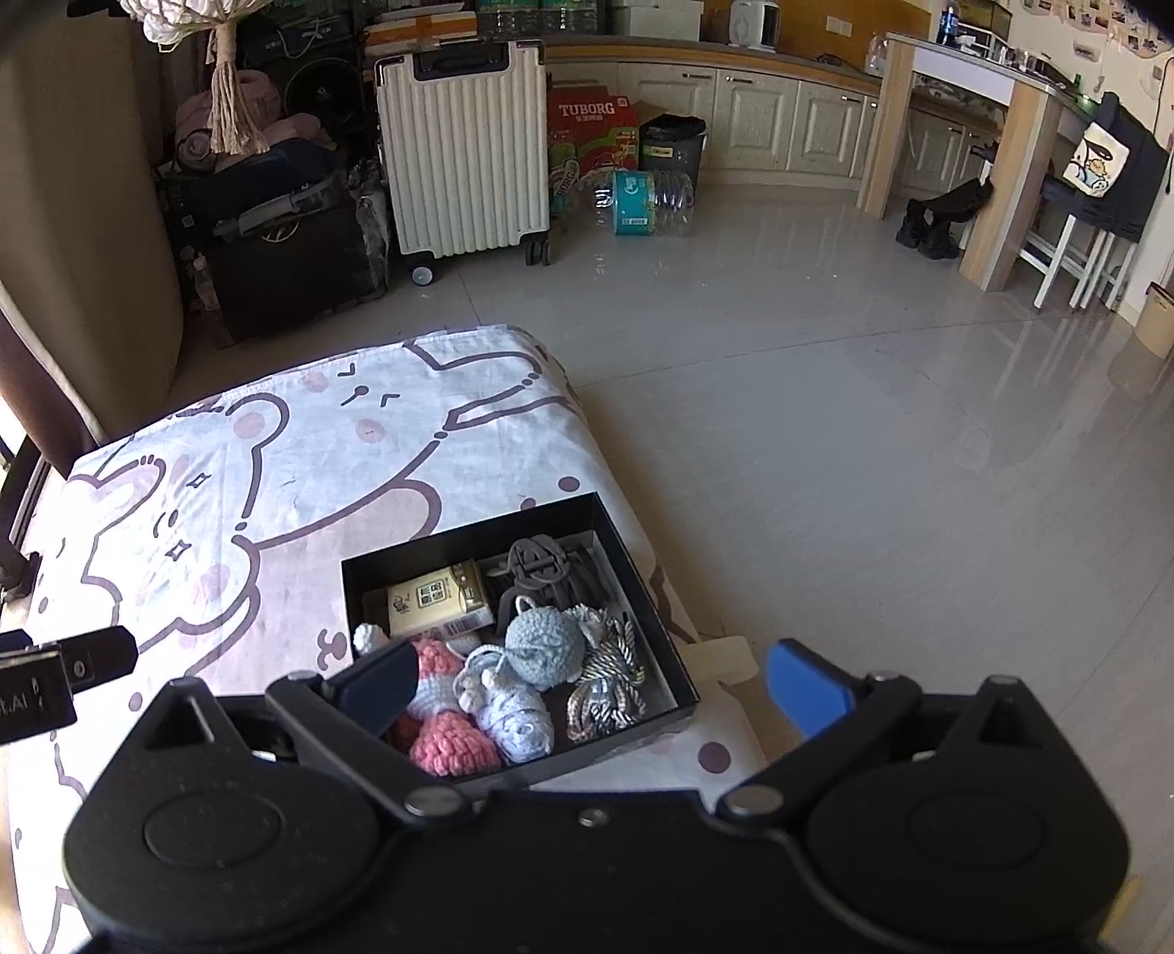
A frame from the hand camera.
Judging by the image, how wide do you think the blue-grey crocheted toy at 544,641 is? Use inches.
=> 2.1 inches
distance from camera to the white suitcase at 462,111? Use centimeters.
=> 87.3 centimeters
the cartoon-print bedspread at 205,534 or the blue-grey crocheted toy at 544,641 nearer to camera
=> the blue-grey crocheted toy
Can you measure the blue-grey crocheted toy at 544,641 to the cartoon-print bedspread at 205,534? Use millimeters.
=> 397 millimeters
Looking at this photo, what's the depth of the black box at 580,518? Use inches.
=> 17.0 inches
